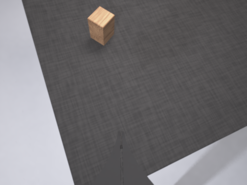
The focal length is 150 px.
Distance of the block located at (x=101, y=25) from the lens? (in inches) 11.6
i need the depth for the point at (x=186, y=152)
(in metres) 0.292
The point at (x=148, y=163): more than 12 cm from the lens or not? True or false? True
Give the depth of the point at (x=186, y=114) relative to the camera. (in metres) 0.316
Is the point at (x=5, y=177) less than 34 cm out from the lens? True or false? False
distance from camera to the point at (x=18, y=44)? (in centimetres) 111.6
